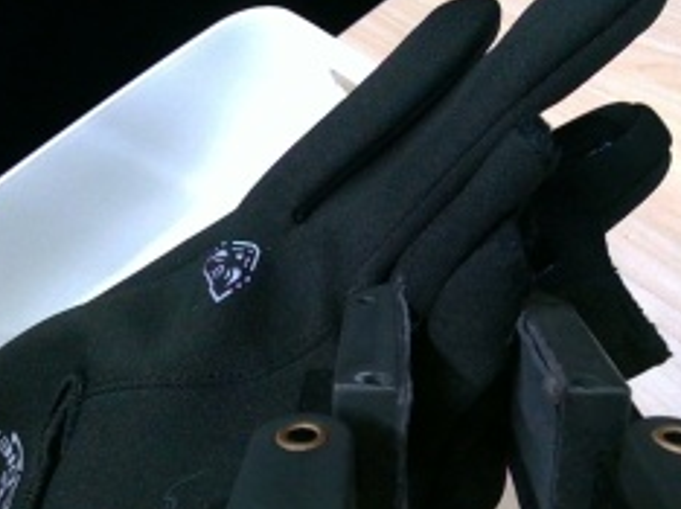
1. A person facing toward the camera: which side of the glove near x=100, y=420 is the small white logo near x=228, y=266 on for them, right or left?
Left.
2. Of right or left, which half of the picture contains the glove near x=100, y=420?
Left.
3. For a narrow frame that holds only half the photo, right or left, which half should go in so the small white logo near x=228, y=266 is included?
Left.
